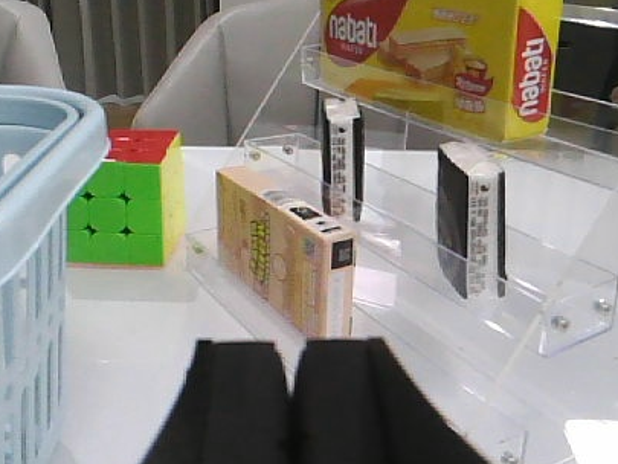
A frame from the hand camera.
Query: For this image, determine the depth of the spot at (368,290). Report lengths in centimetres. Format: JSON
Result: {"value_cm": 57.1}
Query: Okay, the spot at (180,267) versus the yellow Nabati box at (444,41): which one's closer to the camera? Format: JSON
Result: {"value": "yellow Nabati box at (444,41)"}
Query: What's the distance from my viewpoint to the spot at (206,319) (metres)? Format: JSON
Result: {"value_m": 0.540}
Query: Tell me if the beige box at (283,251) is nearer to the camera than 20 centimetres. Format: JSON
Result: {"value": false}
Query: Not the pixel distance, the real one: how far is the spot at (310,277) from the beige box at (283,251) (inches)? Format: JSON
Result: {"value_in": 1.3}
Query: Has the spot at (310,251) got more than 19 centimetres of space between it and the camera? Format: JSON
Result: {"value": true}
